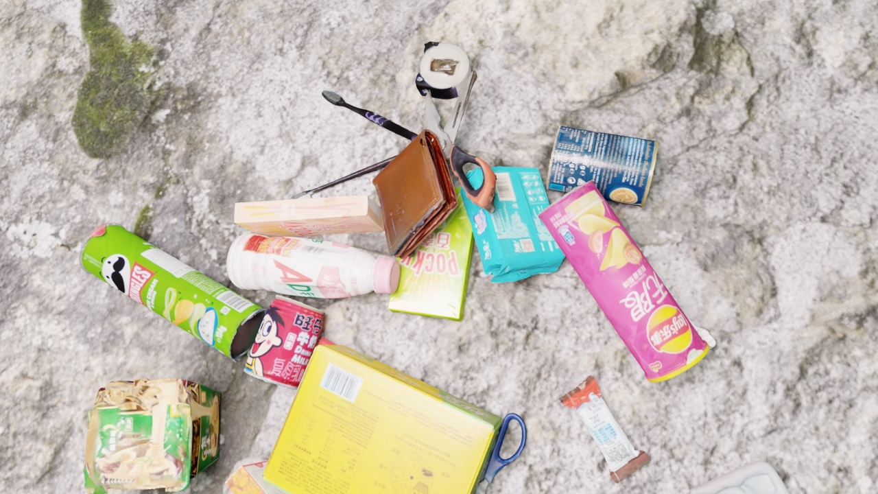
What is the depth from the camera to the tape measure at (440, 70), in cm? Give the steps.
Edges: (442, 42), (442, 99)
True size parallel to the image plane ≈ 7.1 cm
Size in the image = 99 − 42 = 57 px
Focal length ≈ 630 px
Depth = focal length × true size ÷ size in the image = 630 × 7.1 ÷ 57 = 78.5 cm
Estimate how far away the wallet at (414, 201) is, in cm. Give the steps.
Edges: (427, 130), (398, 257)
True size parallel to the image plane ≈ 14.5 cm
Size in the image = √((427 − 398)² + (257 − 130)²) = 130 px
Depth = focal length × true size ÷ size in the image = 630 × 14.5 ÷ 130 = 70.3 cm
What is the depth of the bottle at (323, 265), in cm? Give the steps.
Edges: (226, 259), (399, 277)
True size parallel to the image plane ≈ 20.2 cm
Size in the image = √((399 − 226)² + (277 − 259)²) = 174 px
Depth = focal length × true size ÷ size in the image = 630 × 20.2 ÷ 174 = 73.1 cm
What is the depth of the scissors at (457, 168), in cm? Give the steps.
Edges: (474, 72), (413, 250)
True size parallel to the image plane ≈ 21.4 cm
Size in the image = √((474 − 413)² + (250 − 72)²) = 188 px
Depth = focal length × true size ÷ size in the image = 630 × 21.4 ÷ 188 = 71.7 cm
